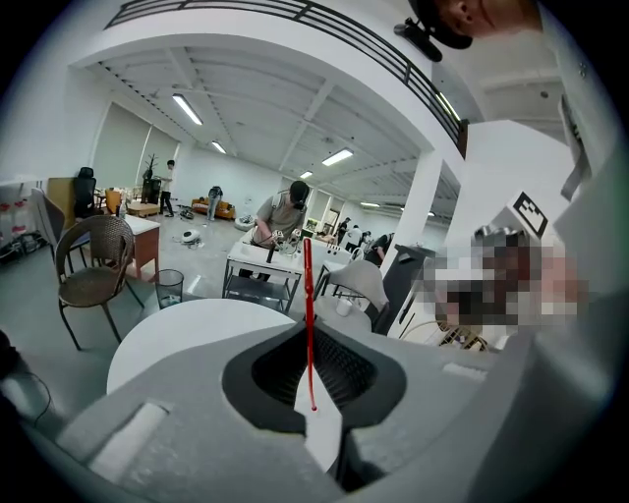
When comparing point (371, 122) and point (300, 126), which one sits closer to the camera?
point (371, 122)

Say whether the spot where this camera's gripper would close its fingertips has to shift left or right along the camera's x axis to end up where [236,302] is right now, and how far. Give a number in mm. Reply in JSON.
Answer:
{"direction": "left", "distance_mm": 256}

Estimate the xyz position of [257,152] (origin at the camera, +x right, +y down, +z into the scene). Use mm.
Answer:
(-1774, -3244, 4353)

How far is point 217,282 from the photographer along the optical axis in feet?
6.278

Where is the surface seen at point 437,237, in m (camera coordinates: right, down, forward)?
(4.034, -0.347, 3.826)

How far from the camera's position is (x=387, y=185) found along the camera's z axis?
12.630 ft

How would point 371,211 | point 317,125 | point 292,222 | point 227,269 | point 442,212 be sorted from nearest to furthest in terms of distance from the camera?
point 227,269
point 292,222
point 317,125
point 442,212
point 371,211

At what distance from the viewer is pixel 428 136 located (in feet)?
4.173

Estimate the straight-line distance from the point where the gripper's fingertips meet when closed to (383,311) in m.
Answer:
1.000

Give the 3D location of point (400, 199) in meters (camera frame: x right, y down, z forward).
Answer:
(2.916, -1.567, 4.230)

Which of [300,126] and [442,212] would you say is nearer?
[300,126]

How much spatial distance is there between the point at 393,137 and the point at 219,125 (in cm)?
410.0

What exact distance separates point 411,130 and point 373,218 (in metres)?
3.766

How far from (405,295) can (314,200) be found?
4.082 meters

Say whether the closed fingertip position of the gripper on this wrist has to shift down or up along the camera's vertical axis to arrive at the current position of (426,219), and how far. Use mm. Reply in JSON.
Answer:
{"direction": "up", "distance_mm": 416}

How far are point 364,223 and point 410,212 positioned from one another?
11.480 ft

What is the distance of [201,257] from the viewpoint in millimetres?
2321

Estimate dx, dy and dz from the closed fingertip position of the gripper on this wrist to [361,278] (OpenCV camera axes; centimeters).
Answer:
(41.4, 19.9, 106.7)

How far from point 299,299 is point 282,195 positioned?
1.548 meters

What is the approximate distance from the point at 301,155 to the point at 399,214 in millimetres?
3627

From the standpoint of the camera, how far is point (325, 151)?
3.308 m

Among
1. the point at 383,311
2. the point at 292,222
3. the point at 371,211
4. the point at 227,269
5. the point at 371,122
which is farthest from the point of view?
the point at 371,211

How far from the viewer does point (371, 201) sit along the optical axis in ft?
15.086

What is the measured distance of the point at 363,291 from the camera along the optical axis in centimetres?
115.0

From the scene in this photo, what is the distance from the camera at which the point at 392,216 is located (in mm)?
4505

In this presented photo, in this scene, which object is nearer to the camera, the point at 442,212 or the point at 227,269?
the point at 227,269

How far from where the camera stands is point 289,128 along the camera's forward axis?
8.618 ft
